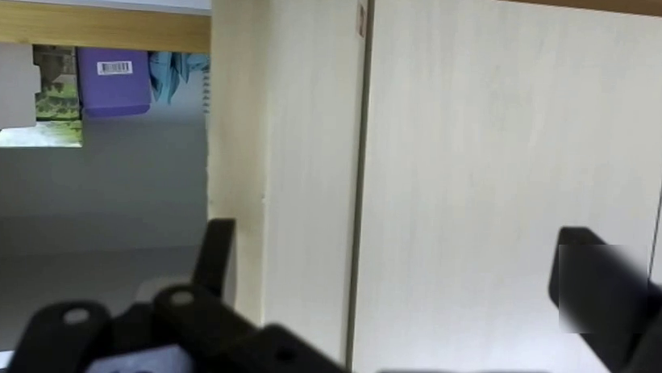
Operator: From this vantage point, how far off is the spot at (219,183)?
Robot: Close to 16.4cm.
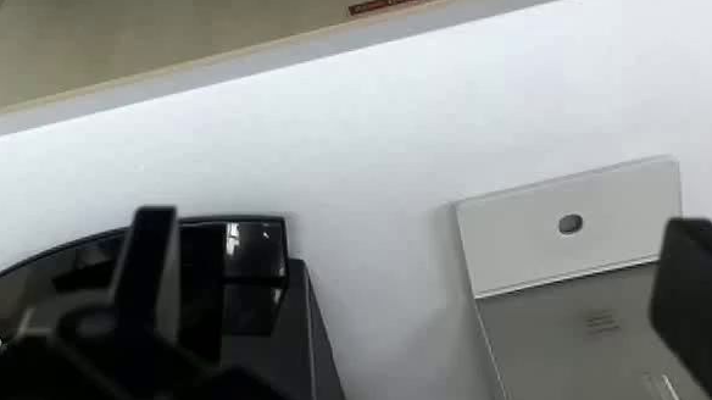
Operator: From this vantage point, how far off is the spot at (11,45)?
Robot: Close to 87.3cm.
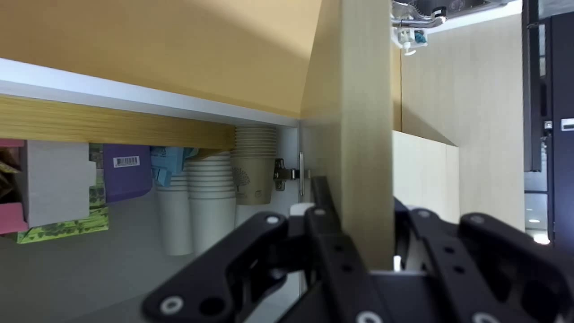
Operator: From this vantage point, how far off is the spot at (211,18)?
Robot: Close to 75.4cm.
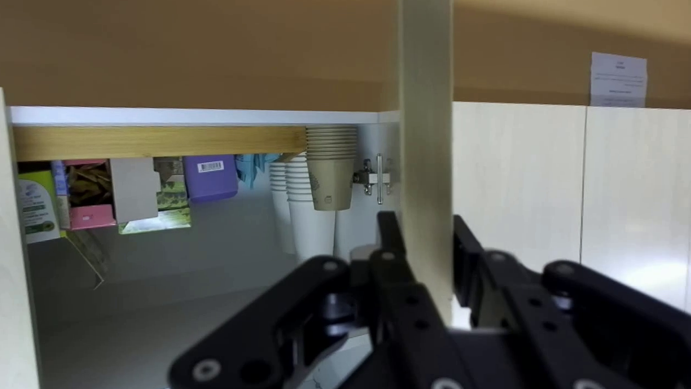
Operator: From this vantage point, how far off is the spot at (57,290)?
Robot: Close to 62.1cm.
